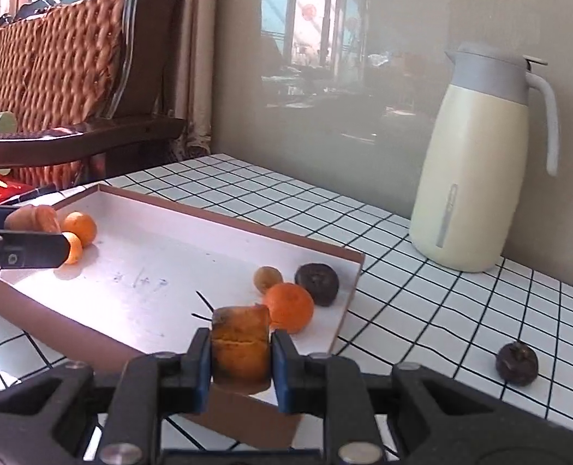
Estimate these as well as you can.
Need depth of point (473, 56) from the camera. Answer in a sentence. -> The z-distance from the camera to point (473, 56) is 400 mm.
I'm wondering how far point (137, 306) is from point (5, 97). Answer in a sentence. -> Point (5, 97) and point (137, 306) are 1158 mm apart.
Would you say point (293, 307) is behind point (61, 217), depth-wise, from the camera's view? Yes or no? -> no
